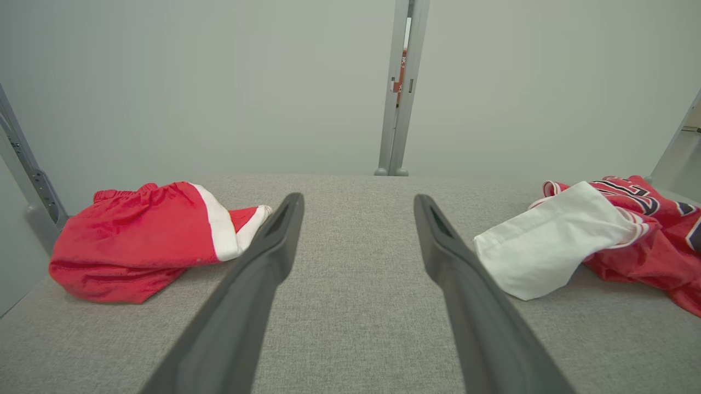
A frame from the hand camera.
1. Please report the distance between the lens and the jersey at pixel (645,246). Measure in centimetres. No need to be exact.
Approximately 24 centimeters.
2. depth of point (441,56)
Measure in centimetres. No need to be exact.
It's roughly 67 centimeters from the lens.
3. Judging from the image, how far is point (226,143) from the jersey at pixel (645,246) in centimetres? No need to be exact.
Somewhere around 81 centimeters.
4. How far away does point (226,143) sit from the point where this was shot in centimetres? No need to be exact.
The depth is 73 centimeters.
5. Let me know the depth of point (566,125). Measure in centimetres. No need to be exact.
Roughly 78 centimeters from the viewpoint.
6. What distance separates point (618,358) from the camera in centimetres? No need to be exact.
The depth is 21 centimeters.
